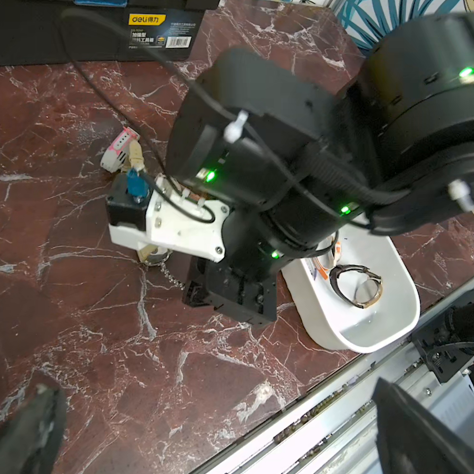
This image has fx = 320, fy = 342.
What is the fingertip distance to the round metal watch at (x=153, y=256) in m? 0.300 m
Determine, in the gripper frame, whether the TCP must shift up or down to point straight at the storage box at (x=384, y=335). Down
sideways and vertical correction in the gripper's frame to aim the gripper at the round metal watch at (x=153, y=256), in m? Left 0.078 m and down 0.126 m
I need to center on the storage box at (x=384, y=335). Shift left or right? Right
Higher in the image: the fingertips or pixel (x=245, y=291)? Pixel (x=245, y=291)
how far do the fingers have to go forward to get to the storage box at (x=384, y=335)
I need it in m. 0.234 m
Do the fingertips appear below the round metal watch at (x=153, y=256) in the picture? Yes
